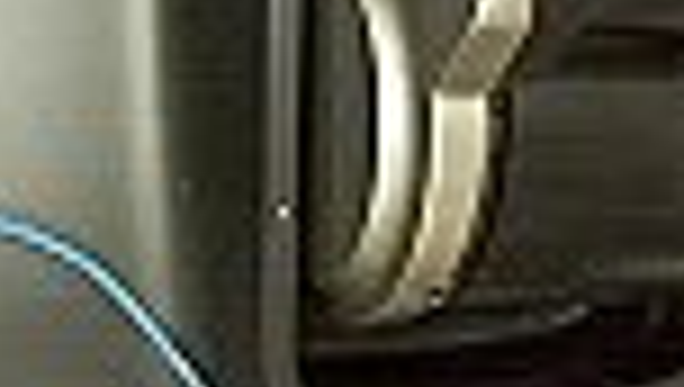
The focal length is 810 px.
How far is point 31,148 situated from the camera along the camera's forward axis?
25.1 cm

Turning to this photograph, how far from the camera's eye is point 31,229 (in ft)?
0.797

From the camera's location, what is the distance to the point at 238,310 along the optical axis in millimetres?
260

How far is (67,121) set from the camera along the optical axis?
25.5 centimetres

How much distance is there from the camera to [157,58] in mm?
264

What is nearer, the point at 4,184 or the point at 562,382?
the point at 4,184

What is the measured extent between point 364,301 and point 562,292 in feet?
0.210

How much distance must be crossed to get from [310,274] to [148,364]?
0.204ft

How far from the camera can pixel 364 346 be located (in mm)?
332

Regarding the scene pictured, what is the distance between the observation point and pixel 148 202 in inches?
10.38

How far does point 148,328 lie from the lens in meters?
0.258

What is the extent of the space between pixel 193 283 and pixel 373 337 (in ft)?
0.316

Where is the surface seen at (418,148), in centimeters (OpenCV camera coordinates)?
(2.0, -1.1, 21.0)

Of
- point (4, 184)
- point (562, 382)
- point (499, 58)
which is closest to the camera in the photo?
point (499, 58)

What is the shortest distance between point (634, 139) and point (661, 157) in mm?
12

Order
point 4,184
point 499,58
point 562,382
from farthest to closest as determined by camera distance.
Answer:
point 562,382
point 4,184
point 499,58

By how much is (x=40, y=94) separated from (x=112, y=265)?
57 mm

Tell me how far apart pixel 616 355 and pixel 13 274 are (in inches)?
9.85

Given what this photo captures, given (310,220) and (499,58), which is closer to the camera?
(499,58)

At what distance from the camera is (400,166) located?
0.212 m

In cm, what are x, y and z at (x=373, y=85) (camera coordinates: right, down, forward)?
(0.8, -2.8, 21.6)

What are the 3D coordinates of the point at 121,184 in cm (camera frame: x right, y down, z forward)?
(-7.1, -0.3, 26.1)

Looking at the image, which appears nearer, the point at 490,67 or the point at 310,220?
the point at 490,67
